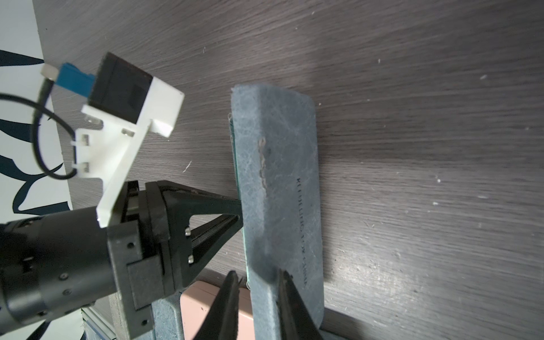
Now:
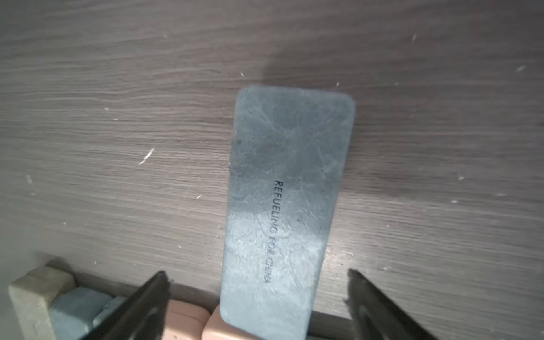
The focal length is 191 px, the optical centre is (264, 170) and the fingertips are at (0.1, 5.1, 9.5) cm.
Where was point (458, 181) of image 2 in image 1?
[436, 184]
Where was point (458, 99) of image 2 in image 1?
[425, 108]
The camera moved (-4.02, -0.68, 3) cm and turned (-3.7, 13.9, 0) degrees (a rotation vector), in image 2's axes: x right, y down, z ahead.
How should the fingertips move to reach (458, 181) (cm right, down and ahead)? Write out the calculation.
In image 1: (436, 184)
Lens distortion: small
Corrected for the turn = (436, 184) rotated by (3.7, -13.9, 0) degrees = (366, 170)
Disparity in x = 366 - 458 = -92 px
Pixels from centre = 366 - 264 = 102 px
Depth = (focal length * move right - pixels from centre * move ahead) / disparity = (191 * (-4.02) - 102 * 3) / (-92) = (-767.82 - 306) / (-92) = -1073.82 / (-92) = 11.7 cm
Right of the camera = (x - centre x) * depth / focal length = (458 - 264) * 11.7 / 191 = 11.9 cm
Down from the camera = (y - centre y) * depth / focal length = (181 - 170) * 11.7 / 191 = 0.7 cm
From the fingertips = (right, down, depth) - fingertips = (11.9, 0.7, 11.7) - (0.1, 5.1, 9.5) = (11.8, -4.4, 2.2) cm
Between the fingers? no
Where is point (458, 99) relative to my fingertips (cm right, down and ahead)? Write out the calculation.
In image 1: (425, 108)
Lens distortion: small
Corrected for the turn = (425, 108) rotated by (3.7, -13.9, 0) degrees = (360, 105)
Disparity in x = 360 - 458 = -98 px
Pixels from centre = 360 - 264 = 96 px
Depth = (focal length * move right - pixels from centre * move ahead) / disparity = (191 * (-4.02) - 96 * 3) / (-98) = (-767.82 - 288) / (-98) = -1055.82 / (-98) = 10.8 cm
Right of the camera: about 11.1 cm
Down from the camera: about -3.8 cm
From the fingertips = (right, down, depth) - fingertips = (11.1, -3.8, 10.8) - (0.1, 5.1, 9.5) = (11.0, -8.9, 1.3) cm
Between the fingers? no
